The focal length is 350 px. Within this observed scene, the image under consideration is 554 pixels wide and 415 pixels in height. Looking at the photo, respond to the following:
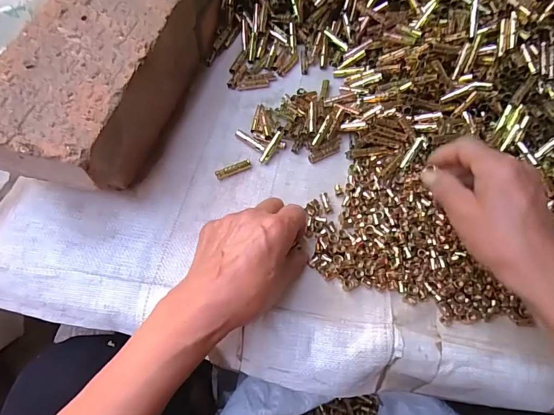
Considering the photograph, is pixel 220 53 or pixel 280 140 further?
pixel 220 53

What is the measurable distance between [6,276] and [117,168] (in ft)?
0.435

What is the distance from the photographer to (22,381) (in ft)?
1.022

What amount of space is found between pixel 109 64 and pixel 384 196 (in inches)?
11.37

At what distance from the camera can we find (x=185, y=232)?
0.342 metres

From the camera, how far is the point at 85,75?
29.6 centimetres

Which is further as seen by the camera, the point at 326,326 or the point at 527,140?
the point at 527,140

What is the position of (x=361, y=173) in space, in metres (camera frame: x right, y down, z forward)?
(0.093, -0.037, 0.385)

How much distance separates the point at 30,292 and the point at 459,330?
38.4 centimetres

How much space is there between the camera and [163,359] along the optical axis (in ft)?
0.701

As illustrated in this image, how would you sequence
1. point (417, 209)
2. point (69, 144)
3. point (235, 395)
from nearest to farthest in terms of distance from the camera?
1. point (69, 144)
2. point (417, 209)
3. point (235, 395)

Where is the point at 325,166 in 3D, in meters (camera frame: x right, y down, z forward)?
(0.055, -0.046, 0.395)

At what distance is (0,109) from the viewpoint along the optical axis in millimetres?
272

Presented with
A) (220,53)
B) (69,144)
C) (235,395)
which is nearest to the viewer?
(69,144)

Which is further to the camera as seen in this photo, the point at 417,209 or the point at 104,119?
the point at 417,209

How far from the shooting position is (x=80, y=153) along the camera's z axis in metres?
0.262

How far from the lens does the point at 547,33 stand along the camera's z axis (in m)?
0.393

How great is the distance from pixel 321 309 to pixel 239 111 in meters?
0.253

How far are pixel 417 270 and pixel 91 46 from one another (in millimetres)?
358

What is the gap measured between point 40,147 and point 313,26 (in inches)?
14.22

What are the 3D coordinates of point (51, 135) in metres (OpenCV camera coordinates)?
(-0.169, -0.054, 0.266)

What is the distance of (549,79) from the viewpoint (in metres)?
0.380

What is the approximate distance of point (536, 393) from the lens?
301mm
